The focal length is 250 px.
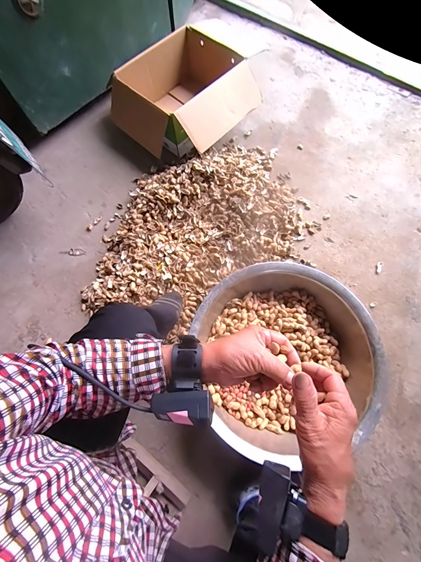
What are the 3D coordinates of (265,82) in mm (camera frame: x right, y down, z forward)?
(228, -816, 1048)

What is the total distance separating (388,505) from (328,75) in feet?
4.732

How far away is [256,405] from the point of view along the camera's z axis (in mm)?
640

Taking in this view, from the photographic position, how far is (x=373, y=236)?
84.0cm

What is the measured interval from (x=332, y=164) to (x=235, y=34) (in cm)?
71.4

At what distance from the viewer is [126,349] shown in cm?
30.5

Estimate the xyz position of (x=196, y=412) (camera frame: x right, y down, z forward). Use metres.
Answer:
(-0.016, 0.142, 0.276)

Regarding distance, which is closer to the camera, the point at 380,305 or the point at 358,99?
the point at 380,305

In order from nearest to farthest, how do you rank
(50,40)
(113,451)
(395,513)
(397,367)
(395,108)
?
(113,451) → (395,513) → (397,367) → (50,40) → (395,108)

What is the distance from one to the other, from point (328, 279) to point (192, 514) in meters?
0.651

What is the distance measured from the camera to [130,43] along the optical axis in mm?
973

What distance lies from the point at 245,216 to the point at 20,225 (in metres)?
0.778

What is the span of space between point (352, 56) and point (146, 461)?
1.640m

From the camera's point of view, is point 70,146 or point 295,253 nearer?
point 295,253

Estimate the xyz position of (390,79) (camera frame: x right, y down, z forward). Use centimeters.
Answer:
(72.5, -81.2, 102.7)

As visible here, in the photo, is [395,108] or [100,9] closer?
[100,9]

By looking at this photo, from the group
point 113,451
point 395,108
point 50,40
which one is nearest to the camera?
point 113,451

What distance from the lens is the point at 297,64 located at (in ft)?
3.521

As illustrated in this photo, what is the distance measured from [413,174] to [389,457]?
90.4cm

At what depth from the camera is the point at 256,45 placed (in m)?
1.077

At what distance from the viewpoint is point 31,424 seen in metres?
0.229

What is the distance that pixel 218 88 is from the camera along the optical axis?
32.80 inches

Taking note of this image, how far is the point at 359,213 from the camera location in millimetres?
868
